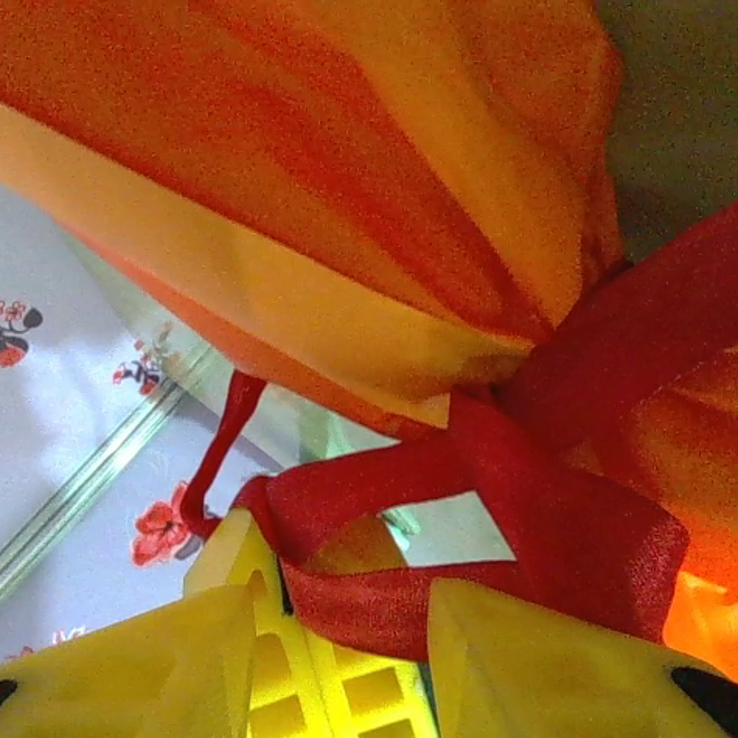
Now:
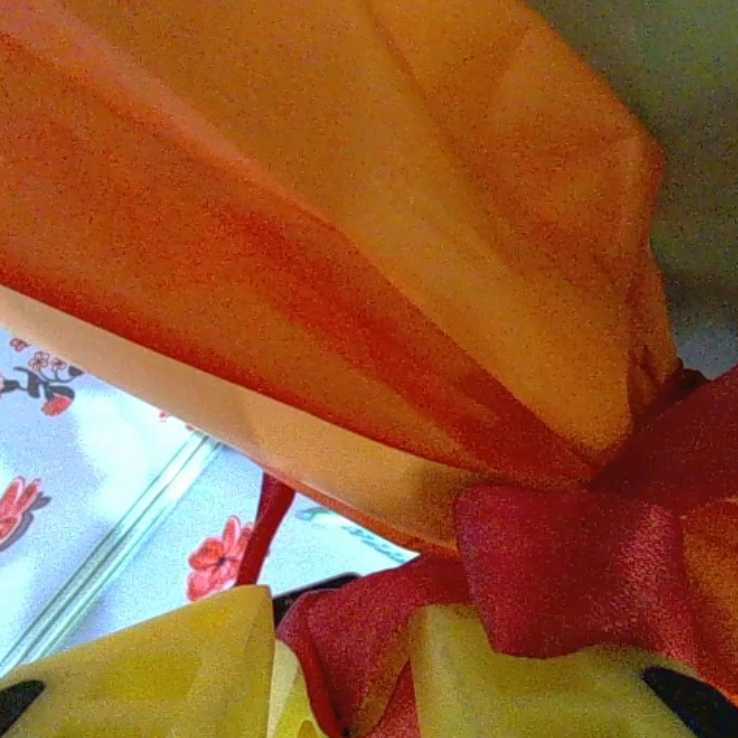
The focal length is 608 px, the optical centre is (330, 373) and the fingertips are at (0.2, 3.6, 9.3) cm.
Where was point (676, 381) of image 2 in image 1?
[619, 266]
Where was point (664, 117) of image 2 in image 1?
[623, 30]
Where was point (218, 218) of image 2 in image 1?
[228, 65]
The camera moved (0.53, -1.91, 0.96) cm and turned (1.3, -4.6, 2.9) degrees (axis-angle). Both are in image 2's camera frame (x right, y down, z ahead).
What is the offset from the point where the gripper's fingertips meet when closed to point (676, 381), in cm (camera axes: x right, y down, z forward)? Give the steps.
Match in image 1: (619, 266)
Lens distortion: small
With the camera's turn undone = (619, 266) rotated by (-1.3, 4.6, -2.9) degrees = (674, 260)
Disparity in y = 260 − 381 = -121 px
Pixels from centre = 260 − 373 = -113 px
Depth = (focal length × move down − pixels from centre × move ahead) ÷ disparity = (608 × (-1.91) − (-113) × 0.96) ÷ (-121) = (-1161.28 − (-108.48)) ÷ (-121) = -1052.8 ÷ (-121) = 8.7 cm
Right of the camera = (x − centre x) × depth ÷ focal length = (676 − 330) × 8.7 ÷ 608 = 5.0 cm
Down from the camera = (y − centre y) × depth ÷ focal length = (381 − 373) × 8.7 ÷ 608 = 0.1 cm
Offset = (right, down, depth) − fingertips = (5.0, 0.1, 8.7) − (0.2, 3.6, 9.3) = (4.8, -3.5, -0.6) cm
Would closing now pinch that exact spot? no
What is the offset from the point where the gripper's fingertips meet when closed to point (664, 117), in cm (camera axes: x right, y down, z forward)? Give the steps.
Match in image 1: (623, 30)
Lens distortion: small
With the camera's turn undone = (623, 30) rotated by (-1.3, 4.6, -2.9) degrees = (663, 18)
Disparity in y = 18 − 117 = -99 px
Pixels from centre = 18 − 373 = -355 px
Depth = (focal length × move down − pixels from centre × move ahead) ÷ disparity = (608 × (-1.91) − (-355) × 0.96) ÷ (-99) = (-1161.28 − (-340.8)) ÷ (-99) = -820.48 ÷ (-99) = 8.3 cm
Right of the camera = (x − centre x) × depth ÷ focal length = (664 − 330) × 8.3 ÷ 608 = 4.6 cm
Down from the camera = (y − centre y) × depth ÷ focal length = (117 − 373) × 8.3 ÷ 608 = -3.5 cm
Offset = (right, down, depth) − fingertips = (4.6, -3.5, 8.3) − (0.2, 3.6, 9.3) = (4.4, -7.1, -1.0) cm
Would closing now pinch that exact spot? no
